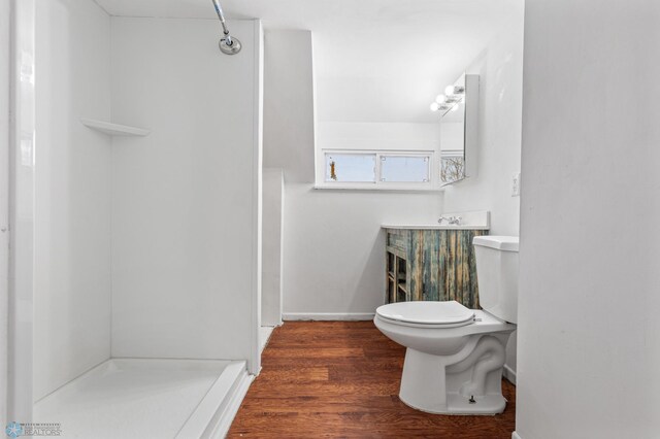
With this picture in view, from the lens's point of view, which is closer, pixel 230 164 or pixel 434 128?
pixel 230 164

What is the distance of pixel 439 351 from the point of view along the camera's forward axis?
1.47 metres

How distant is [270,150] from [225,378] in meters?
1.58

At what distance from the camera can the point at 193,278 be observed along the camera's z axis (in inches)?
70.9

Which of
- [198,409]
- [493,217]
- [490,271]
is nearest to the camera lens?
[198,409]

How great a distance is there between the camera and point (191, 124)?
178 cm

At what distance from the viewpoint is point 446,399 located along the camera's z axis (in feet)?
4.87

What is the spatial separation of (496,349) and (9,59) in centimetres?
184

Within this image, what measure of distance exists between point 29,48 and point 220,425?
1339 millimetres

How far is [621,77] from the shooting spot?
0.79m

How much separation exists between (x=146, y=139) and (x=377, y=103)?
1.79 meters

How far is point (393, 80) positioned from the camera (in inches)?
98.5

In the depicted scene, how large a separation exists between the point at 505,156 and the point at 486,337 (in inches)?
38.8

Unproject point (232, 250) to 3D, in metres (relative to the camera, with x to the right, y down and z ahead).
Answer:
(-0.53, 0.17, 1.80)

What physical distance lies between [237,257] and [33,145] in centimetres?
122

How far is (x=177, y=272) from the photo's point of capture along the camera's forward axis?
1799mm

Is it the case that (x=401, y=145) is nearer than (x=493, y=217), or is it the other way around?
(x=493, y=217)

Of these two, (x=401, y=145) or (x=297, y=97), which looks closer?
(x=297, y=97)

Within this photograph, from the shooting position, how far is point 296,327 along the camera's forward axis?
268 centimetres

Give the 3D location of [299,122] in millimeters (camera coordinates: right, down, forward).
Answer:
(-214, -687, 2342)

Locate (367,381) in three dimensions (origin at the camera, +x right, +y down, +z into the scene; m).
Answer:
(0.20, 0.86, 1.75)

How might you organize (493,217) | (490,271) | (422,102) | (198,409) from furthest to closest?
1. (422,102)
2. (493,217)
3. (490,271)
4. (198,409)

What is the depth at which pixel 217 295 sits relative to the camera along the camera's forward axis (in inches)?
71.0
